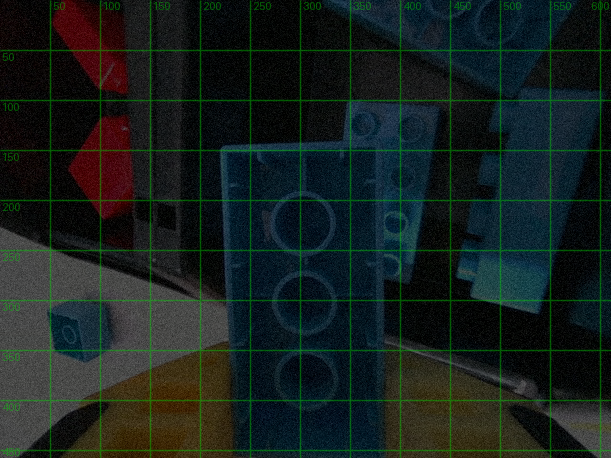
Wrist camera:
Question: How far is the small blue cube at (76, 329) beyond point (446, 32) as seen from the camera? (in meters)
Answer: The small blue cube at (76, 329) is 0.132 m farther back.

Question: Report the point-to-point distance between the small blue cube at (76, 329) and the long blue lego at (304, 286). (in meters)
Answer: approx 0.220 m

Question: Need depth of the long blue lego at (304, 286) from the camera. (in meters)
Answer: 0.082 m.

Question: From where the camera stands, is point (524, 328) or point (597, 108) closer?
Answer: I'd say point (597, 108).

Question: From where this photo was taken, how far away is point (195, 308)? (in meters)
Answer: Close to 0.219 m.

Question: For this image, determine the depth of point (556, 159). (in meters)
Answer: About 0.101 m.

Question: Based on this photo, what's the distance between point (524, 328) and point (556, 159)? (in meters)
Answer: Best guess: 0.057 m.

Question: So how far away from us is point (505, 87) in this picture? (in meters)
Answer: That's 0.110 m.

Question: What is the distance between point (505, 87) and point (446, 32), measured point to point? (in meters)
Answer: I get 0.024 m.

